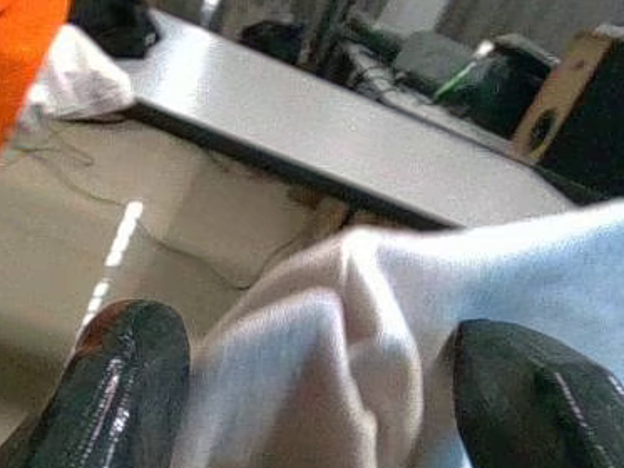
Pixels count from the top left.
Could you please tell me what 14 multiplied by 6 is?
84
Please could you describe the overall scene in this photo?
Two dark, shiny gripper fingers are at the bottom of a tilted, slightly blurry view, with a large piece of pale fabric bunched between them. Behind it is a long grey table with various items along its far side, including a box-like object with a light wood-coloured face and a dark round opening. A pale floor with a thin cable and a streak of bright light can be seen below the table.
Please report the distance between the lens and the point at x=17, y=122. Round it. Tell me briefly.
Roughly 68 centimetres.
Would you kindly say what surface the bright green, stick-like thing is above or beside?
The long grey tabletop
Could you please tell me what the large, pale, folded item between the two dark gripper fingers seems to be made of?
Soft fabric
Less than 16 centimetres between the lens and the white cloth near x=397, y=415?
Yep
